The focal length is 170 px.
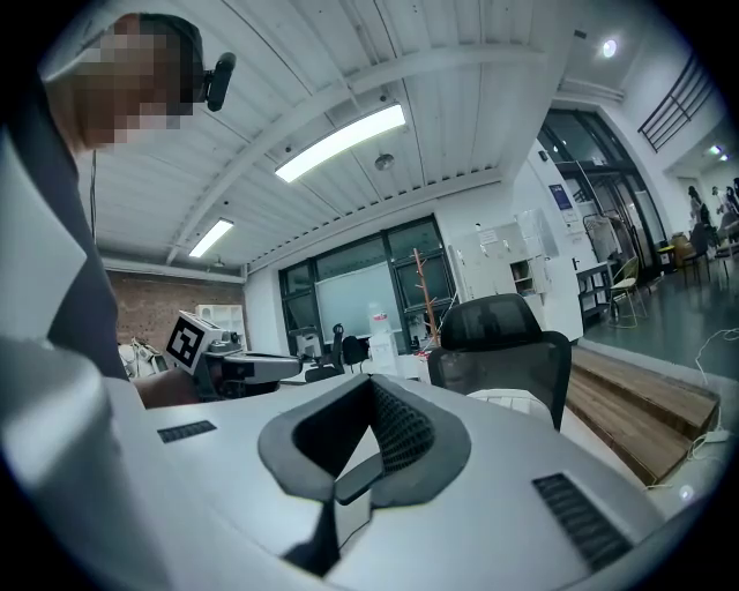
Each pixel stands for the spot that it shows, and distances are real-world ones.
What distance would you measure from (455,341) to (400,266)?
2.21 meters

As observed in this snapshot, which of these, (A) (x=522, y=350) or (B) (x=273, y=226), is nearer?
(A) (x=522, y=350)

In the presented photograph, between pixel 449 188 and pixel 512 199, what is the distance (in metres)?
0.92

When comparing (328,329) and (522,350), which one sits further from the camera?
(328,329)

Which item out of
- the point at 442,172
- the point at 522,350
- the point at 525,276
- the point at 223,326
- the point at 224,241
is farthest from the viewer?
the point at 223,326

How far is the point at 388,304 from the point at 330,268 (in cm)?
128.5

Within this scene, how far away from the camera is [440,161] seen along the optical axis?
70.24 inches

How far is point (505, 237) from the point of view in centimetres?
161.7

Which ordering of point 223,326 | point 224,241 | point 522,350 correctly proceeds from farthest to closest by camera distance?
point 223,326, point 224,241, point 522,350

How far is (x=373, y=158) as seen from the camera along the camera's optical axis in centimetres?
164.1

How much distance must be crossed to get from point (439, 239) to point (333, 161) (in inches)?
72.77

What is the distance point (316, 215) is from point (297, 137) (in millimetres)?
1315

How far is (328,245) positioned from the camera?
9.898 ft

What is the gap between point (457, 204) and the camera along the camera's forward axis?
2.19 metres

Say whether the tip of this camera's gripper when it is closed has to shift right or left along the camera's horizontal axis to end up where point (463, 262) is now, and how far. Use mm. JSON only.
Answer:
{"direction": "right", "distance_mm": 984}

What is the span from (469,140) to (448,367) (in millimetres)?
2303

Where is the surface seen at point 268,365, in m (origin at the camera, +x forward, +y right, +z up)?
(0.178, -0.123, -0.090)

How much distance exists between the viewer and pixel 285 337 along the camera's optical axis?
323.6 centimetres

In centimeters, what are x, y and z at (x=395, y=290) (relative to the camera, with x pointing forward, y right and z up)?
(266.8, 34.5, -1.5)

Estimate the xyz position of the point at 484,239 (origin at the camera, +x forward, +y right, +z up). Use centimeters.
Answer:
(169.5, 122.5, 54.9)

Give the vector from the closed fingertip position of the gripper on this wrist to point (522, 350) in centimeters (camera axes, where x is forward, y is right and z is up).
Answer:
(32.8, 47.8, -14.0)

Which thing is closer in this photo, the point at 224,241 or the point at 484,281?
the point at 484,281

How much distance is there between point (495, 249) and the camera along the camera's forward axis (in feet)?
5.39

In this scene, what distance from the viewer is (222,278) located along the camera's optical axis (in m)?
2.83

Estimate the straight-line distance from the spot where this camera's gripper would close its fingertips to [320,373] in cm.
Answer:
246.3

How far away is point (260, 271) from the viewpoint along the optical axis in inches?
131.57

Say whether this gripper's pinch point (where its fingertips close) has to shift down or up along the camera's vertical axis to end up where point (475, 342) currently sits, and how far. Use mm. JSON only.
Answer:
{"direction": "down", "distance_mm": 133}
